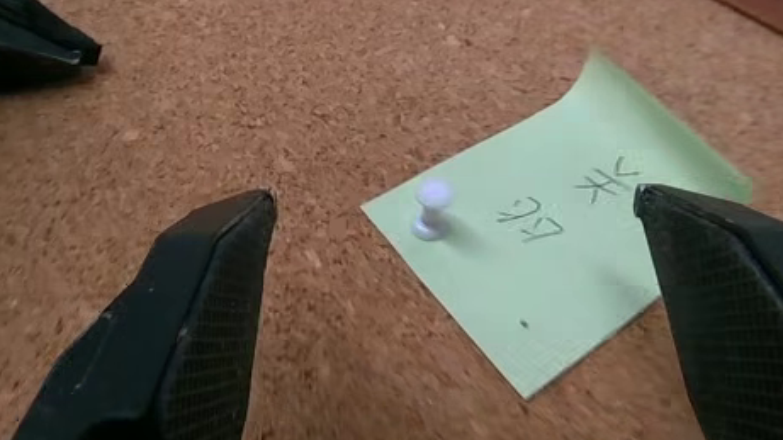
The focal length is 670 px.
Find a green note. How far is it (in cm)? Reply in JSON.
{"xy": [561, 235], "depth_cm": 13.6}
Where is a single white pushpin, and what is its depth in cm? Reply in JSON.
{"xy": [432, 206], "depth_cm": 12.7}
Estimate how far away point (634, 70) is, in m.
0.176
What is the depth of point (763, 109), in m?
0.168
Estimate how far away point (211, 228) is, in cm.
8.3
